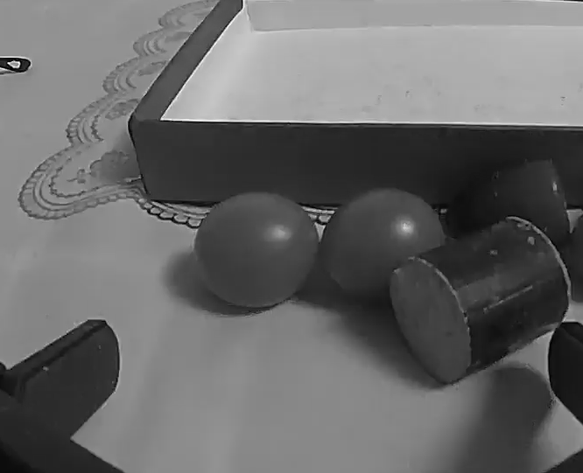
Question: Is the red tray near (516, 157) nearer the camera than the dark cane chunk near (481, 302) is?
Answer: No.

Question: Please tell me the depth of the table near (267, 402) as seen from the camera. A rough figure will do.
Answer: 16 cm.

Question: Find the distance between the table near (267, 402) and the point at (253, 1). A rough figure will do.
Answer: 27 cm.

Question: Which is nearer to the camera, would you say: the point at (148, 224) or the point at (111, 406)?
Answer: The point at (111, 406).

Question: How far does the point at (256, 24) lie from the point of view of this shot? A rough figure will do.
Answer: 37 cm.

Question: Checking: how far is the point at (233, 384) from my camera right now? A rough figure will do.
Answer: 17 cm.

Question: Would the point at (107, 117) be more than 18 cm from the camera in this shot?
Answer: Yes.

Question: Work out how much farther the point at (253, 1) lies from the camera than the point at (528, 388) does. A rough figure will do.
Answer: 21 cm.

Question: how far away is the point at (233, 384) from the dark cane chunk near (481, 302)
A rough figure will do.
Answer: 7 cm.

